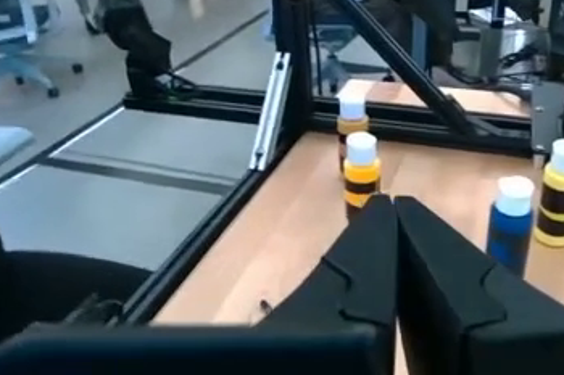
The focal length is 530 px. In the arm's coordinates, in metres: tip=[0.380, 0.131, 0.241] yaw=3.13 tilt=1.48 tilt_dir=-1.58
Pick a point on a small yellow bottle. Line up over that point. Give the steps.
Small yellow bottle: pixel (563, 173)
Where the gripper would land: below the picture
Error right in the picture ≈ 0.169 m
Error up in the picture ≈ 0.299 m
Picture right, in the arm's axes = (cos(yaw), sin(yaw)) = (cos(3.13), sin(3.13)) = (-1.000, 0.012)
Picture up, in the arm's axes = (-sin(yaw), cos(yaw)) = (-0.012, -1.000)
Move = error right × picture right + error up × picture up = 0.169 × (-1.000, 0.012) + 0.299 × (-0.012, -1.000) = (-0.173, -0.297) m
New position = tip + move = (0.380, 0.131) + (-0.173, -0.297) = (0.207, -0.166) m
Distance to move = √((-0.173)² + (-0.297)²) = 0.344 m
Lined up to begin with (within 0.02 m)? 0.344 ≥ 0.02, so no
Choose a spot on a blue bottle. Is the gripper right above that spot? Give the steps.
Blue bottle: pixel (508, 237)
Where the gripper would land: below the picture
Error right in the picture ≈ 0.107 m
Error up in the picture ≈ 0.240 m
Picture right, in the arm's axes = (cos(yaw), sin(yaw)) = (cos(3.13), sin(3.13)) = (-1.000, 0.012)
Picture up, in the arm's axes = (-sin(yaw), cos(yaw)) = (-0.012, -1.000)
Move = error right × picture right + error up × picture up = 0.107 × (-1.000, 0.012) + 0.240 × (-0.012, -1.000) = (-0.110, -0.239) m
New position = tip + move = (0.380, 0.131) + (-0.110, -0.239) = (0.270, -0.108) m
Distance to move = √((-0.110)² + (-0.239)²) = 0.263 m
Lined up (within 0.02 m)? 0.263 ≥ 0.02, so no
